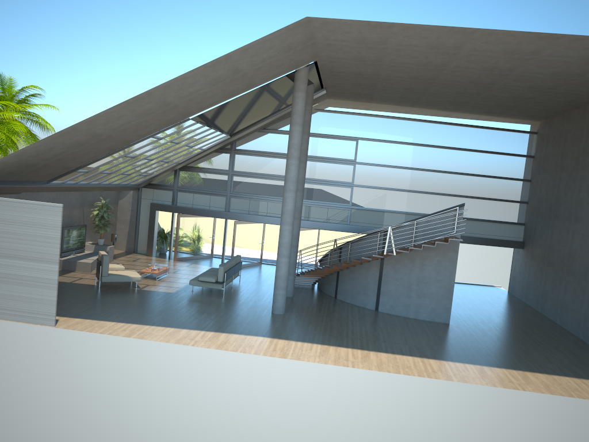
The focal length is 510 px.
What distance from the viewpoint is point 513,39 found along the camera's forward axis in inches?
415

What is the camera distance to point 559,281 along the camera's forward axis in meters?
17.0

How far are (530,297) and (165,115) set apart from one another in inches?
586

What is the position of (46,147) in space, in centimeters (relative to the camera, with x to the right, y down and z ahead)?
(-575, -170, 1184)

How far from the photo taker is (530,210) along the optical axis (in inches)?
804

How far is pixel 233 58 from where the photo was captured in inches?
434

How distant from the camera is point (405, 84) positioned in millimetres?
15973

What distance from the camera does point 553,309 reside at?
56.5 ft

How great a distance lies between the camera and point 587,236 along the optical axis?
50.4ft

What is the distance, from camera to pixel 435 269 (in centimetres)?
1526

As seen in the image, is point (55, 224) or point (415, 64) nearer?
point (55, 224)

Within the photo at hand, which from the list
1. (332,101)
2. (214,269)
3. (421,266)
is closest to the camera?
(421,266)

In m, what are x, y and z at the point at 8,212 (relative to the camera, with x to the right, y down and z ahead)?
(-6.39, -0.20, 11.39)

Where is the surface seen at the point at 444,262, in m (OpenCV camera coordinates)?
(4.48, 1.23, 15.20)

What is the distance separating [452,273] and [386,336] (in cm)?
335

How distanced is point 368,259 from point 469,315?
14.8 feet

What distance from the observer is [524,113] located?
18.9m

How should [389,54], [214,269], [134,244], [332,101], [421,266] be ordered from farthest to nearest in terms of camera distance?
1. [134,244]
2. [332,101]
3. [214,269]
4. [421,266]
5. [389,54]

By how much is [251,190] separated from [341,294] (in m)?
6.28

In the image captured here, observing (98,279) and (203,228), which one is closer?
(98,279)

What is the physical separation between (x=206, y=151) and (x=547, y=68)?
12.2m

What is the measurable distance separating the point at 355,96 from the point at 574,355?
435 inches

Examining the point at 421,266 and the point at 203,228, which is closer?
the point at 421,266
